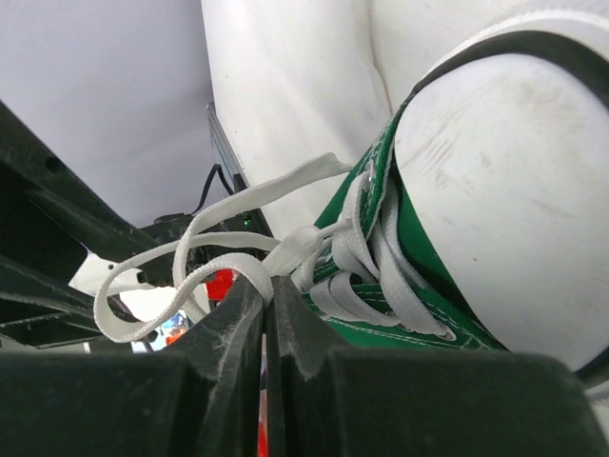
What's the distance to the spot at pixel <340, 226> from the camera position? Report lengths in inches. Answer in a sentence. The depth is 5.1 in.
What's the as-the-crow-flies distance from the spot at pixel <314, 244> to the spot at pixel <387, 100>? Report lengths in inches. Tell me briefly. Roughly 3.1 in.
I'd like the distance from the camera to the spot at pixel <364, 240>. Report lengths in inches. Answer in a sentence. It's roughly 4.8 in from the lens.
Based on this photo, what's the distance between the spot at pixel <586, 165> and the spot at pixel <364, 240>? Report lengths in inches. Answer in a sentence. The distance is about 2.6 in.
Tell me how far into the scene the spot at pixel <314, 244> sits, measured from the camera. Report lengths in inches. Answer in a sentence. I'd estimate 5.8 in.
depth from camera for the spot at pixel <586, 165>
Report lengths in inches. Tell me briefly. Somewhere near 2.5 in.
